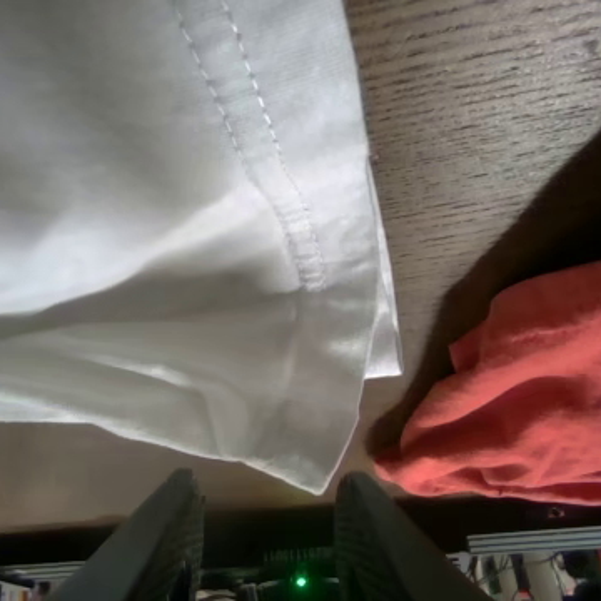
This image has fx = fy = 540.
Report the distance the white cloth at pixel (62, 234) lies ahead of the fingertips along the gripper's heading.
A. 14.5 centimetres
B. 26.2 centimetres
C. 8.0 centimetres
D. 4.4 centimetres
D. 4.4 centimetres
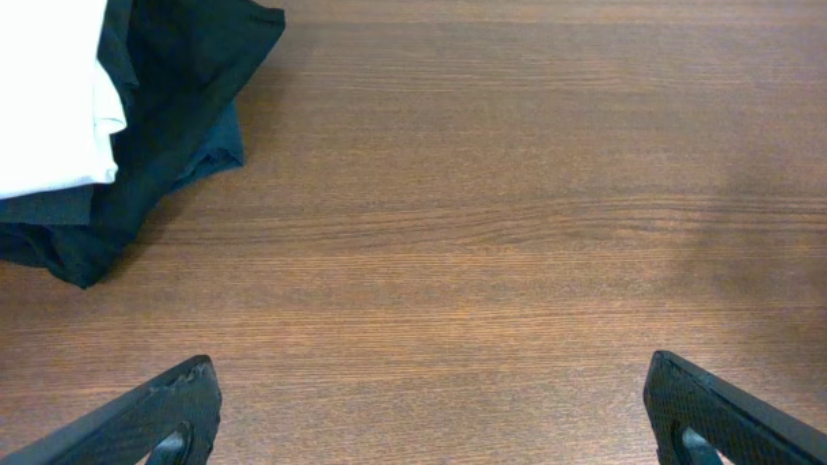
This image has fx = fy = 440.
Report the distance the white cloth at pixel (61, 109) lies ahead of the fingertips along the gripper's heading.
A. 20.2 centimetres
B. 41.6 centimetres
A. 20.2 centimetres
